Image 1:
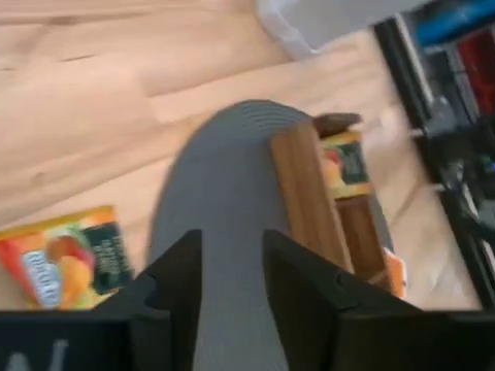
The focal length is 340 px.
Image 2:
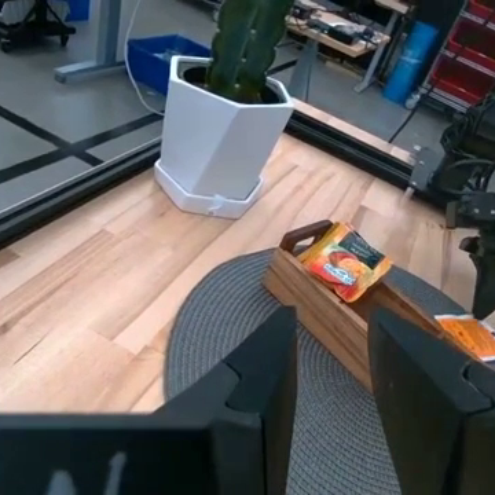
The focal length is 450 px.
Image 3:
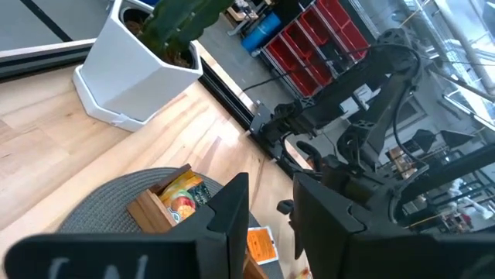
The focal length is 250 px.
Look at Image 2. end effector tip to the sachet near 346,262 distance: 31.3 centimetres
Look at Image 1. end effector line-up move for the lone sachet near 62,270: 8.9 centimetres left, 5.1 centimetres down
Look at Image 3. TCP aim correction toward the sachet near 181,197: 9.7 centimetres left, 12.0 centimetres down
